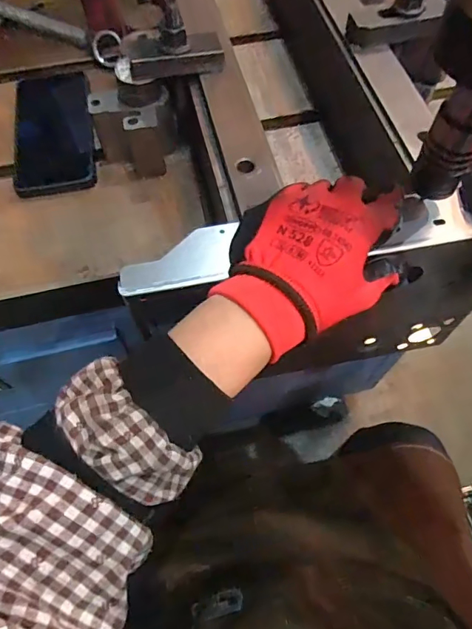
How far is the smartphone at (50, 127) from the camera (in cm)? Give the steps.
Edge pixels: (57, 74), (56, 193)
Actual span parallel to the image plane ≈ 12.5 cm
Apparent span = √((57 - 56)² + (193 - 74)²) = 119 px
Focal length ≈ 440 px
Distance from the camera = focal length × actual span / apparent span = 440 × 12.5 / 119 = 46.2 cm
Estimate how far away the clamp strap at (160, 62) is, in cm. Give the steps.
Edge pixels: (114, 66), (223, 50)
Actual span parallel to the image plane ≈ 9.7 cm
Apparent span = √((223 - 114)² + (66 - 50)²) = 110 px
Distance from the camera = focal length × actual span / apparent span = 440 × 9.7 / 110 = 38.8 cm
